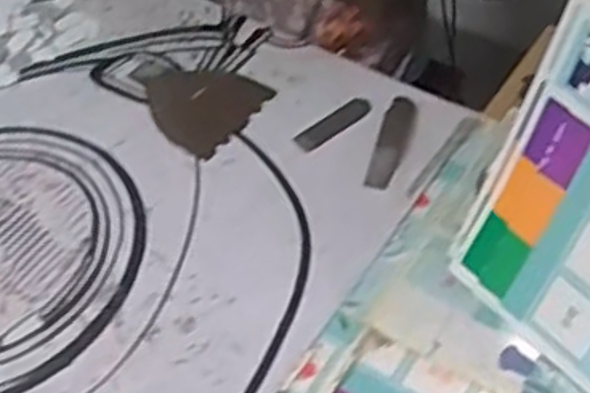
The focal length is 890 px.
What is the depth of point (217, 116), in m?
1.167
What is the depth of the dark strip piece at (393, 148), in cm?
113.6
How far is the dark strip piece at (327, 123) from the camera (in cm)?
115.9
